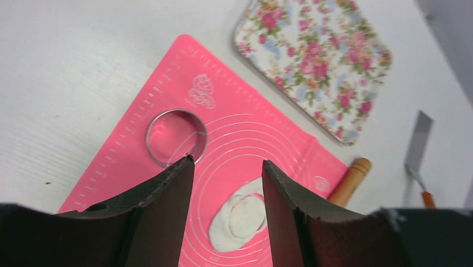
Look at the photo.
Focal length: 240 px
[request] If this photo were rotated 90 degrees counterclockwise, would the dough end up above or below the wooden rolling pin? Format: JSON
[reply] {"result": "below"}
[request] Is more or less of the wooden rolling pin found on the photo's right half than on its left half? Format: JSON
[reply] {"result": "more"}
